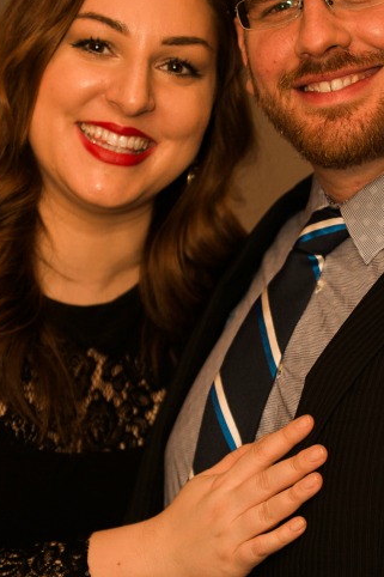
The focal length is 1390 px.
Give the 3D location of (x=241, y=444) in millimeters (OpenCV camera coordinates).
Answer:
(61, 194, 1724)

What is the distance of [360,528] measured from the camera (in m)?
1.51

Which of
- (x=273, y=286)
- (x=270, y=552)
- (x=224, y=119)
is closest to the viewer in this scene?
(x=270, y=552)

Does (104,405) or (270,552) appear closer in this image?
(270,552)

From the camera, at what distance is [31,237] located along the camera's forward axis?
2106 millimetres

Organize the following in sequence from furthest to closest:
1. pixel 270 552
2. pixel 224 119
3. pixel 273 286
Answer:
pixel 224 119
pixel 273 286
pixel 270 552

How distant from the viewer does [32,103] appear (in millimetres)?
2071

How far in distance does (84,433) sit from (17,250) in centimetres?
29

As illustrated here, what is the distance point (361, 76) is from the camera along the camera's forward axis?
1740mm

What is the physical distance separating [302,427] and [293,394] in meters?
0.12

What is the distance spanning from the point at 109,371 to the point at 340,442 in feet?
1.99

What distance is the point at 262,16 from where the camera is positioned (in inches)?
71.9

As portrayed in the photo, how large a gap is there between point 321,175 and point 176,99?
331 mm

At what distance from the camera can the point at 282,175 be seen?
9.35 ft

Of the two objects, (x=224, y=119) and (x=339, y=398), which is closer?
(x=339, y=398)

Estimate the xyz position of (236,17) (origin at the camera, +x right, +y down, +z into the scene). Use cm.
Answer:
(6, -38, 198)

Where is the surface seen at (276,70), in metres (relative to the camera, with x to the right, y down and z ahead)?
(0.11, -0.28, 1.80)

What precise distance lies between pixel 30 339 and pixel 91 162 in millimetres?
270

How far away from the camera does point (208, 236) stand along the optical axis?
7.23 feet

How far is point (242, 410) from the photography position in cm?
173

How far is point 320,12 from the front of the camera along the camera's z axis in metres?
1.76

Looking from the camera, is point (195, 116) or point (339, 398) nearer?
point (339, 398)

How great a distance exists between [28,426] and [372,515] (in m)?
0.65
